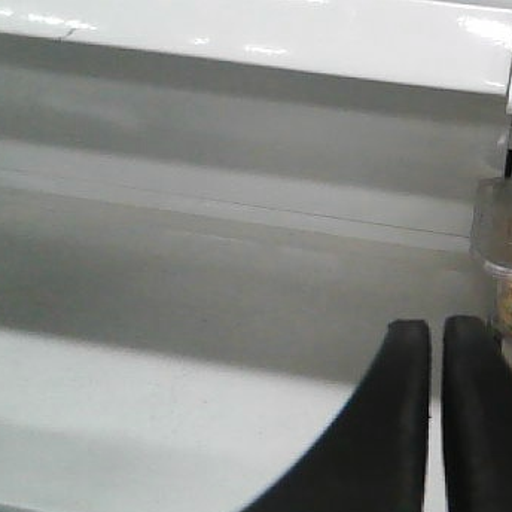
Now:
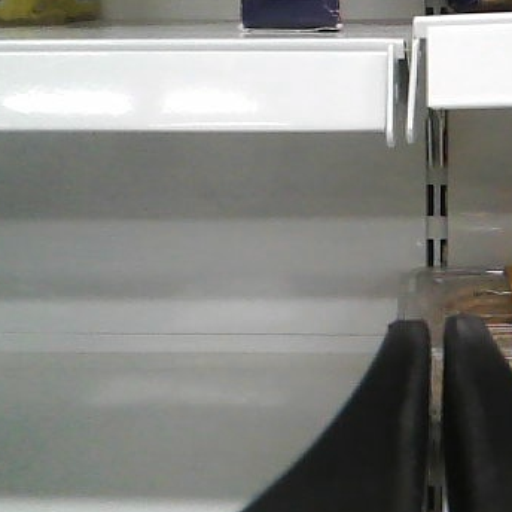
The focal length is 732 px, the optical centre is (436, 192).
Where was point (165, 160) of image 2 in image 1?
hidden
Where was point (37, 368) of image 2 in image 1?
[128, 221]
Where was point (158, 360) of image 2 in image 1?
[238, 229]
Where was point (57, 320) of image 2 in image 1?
[147, 179]
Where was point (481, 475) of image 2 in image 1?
on the gripper
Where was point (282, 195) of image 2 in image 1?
[369, 88]
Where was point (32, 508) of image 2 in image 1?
[122, 358]
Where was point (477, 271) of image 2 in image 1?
out of view
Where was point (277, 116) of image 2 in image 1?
[398, 67]
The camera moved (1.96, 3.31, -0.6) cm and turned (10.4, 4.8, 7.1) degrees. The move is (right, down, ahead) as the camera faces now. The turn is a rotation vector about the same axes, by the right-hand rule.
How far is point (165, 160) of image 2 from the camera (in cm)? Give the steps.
Match in image 1: hidden, so can't triangulate
Depth by eye ~ 63.4 cm
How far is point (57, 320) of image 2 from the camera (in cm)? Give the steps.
Match in image 1: (147, 179)
Lens distortion: small
With the camera's turn undone = (147, 179) rotated by (-10.4, -4.8, -7.1) degrees = (77, 357)
Parallax in y = 357 - 320 = 37 px
Pixels from centre = 357 - 192 = 165 px
Depth = (focal length * move down - pixels from centre * move ahead) / parallax = (732 * 3.31 - 165 * (-0.6)) / 37 = (2422.92 - (-99)) / 37 = 2521.92 / 37 = 68.2 cm
